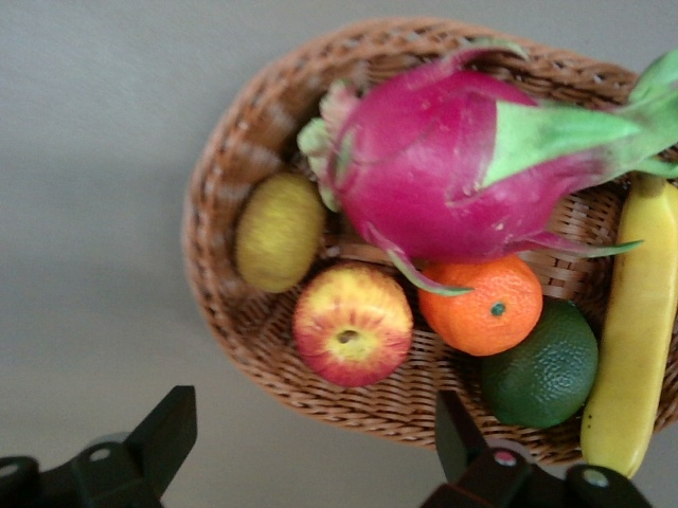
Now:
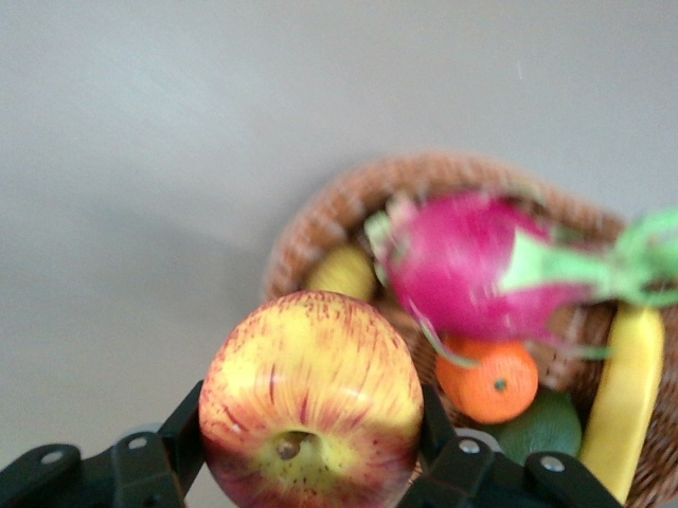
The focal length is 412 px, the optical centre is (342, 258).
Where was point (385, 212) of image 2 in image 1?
[319, 114]
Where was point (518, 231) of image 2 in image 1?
[500, 101]
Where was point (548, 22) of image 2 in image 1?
out of view
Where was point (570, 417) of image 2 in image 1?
[584, 329]
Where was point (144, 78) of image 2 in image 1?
out of view
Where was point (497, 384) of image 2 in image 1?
[494, 308]
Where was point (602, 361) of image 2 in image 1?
[612, 256]
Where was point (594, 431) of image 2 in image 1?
[612, 340]
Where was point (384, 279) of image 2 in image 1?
[331, 203]
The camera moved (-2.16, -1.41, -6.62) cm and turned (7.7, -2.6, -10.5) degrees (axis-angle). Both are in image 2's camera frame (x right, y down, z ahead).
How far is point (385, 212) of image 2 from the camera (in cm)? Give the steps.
Match in image 1: (319, 114)
Lens distortion: small
Without the rotation = (319, 114) rotated by (-7.7, 2.6, 10.5) degrees = (359, 173)
Parallax in y = 173 - 212 = -39 px
Pixels from centre = 173 - 258 = -85 px
Depth = (focal length · move down - pixels from centre · move ahead) / parallax = (412 · (-1.41) - (-85) · (-6.62)) / (-39) = (-580.92 - 562.7) / (-39) = -1143.62 / (-39) = 29.3 cm
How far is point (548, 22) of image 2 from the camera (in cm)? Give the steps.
Match in image 1: out of view, so can't triangulate
Depth ≈ 32.5 cm
